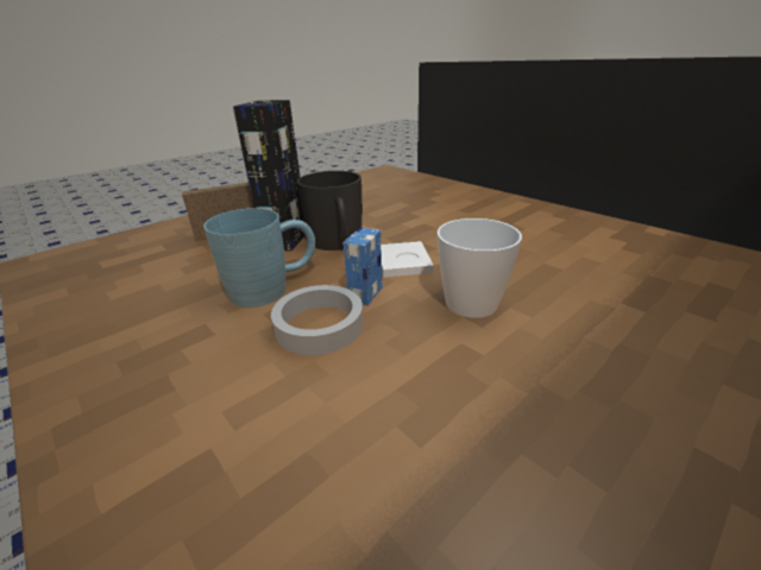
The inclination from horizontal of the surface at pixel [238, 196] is 90 deg.
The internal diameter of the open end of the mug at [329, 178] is 3.5 inches.
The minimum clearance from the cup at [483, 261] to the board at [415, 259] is 2.0 inches.
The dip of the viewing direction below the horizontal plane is 31 deg.
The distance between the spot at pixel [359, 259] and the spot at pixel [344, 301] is 2.0 inches.
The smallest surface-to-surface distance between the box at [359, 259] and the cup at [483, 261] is 2.7 inches.
